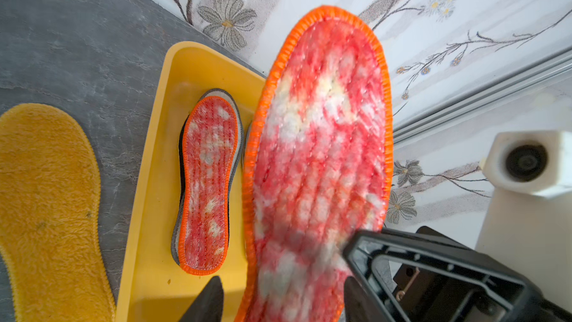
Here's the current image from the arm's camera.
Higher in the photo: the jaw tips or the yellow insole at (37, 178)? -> The yellow insole at (37, 178).
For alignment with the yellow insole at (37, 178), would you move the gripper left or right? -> Left.
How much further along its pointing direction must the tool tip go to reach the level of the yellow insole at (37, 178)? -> 4.3 in.
